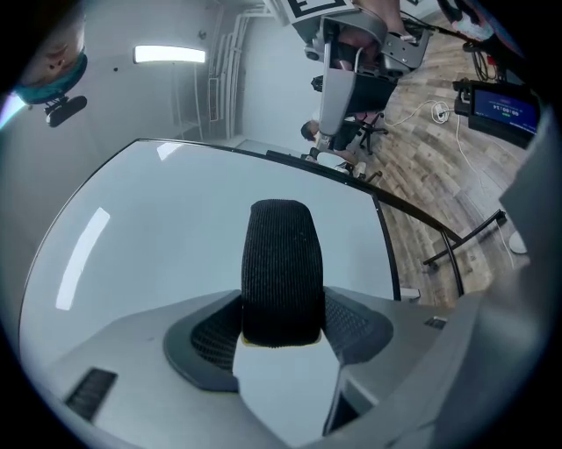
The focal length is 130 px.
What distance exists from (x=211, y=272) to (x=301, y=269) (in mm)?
115

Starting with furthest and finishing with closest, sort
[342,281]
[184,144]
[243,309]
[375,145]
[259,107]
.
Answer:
[259,107] > [375,145] > [184,144] > [342,281] > [243,309]

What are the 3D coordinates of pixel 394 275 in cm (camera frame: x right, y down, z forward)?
(21.0, 9.6, 18.9)

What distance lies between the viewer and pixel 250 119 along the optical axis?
2.63m

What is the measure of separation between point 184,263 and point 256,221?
0.393 feet

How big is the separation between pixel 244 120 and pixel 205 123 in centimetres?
94.5

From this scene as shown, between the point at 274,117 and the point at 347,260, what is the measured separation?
337.7 centimetres

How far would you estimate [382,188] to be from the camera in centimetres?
126.3

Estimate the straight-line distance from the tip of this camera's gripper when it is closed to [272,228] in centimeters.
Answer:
5.1

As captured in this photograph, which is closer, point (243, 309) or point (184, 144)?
point (243, 309)

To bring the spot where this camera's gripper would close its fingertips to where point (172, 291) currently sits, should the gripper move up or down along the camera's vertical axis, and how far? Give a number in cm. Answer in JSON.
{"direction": "down", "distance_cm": 2.9}

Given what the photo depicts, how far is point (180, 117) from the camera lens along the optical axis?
181.3 cm

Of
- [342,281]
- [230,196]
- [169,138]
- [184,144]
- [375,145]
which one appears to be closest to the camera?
[342,281]

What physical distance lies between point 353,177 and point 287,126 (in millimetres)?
3076

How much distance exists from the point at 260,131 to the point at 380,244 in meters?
3.50

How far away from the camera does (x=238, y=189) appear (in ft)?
0.78

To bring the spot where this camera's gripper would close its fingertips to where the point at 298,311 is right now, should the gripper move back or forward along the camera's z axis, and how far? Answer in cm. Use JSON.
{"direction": "back", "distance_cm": 2.6}

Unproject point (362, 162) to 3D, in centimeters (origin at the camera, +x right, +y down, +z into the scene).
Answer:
(123.4, -91.7, 170.7)

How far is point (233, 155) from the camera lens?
305mm

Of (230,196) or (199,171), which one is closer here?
(230,196)

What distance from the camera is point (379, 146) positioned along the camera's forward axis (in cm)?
140.1

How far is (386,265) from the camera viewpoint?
0.20 metres

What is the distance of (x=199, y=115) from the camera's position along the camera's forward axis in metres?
2.15

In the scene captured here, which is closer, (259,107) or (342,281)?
(342,281)

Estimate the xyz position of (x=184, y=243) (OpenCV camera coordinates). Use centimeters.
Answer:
(-13.3, 2.8, 16.0)

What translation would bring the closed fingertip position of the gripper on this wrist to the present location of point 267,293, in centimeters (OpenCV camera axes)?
(-1.7, -0.3, -2.1)

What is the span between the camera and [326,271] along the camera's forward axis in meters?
0.18
